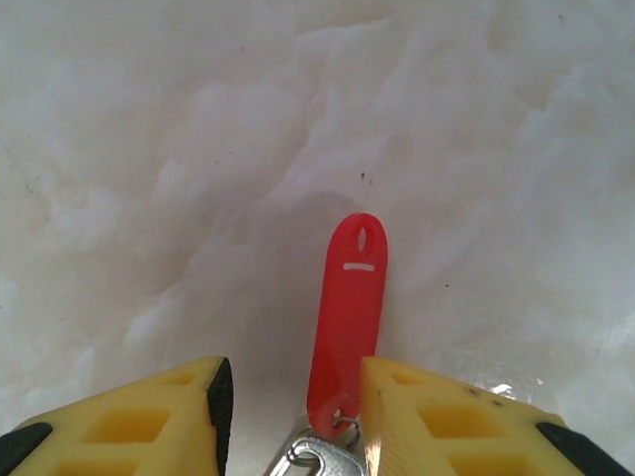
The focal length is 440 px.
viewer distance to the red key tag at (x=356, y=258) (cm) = 10.0
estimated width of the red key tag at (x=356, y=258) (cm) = 1.4
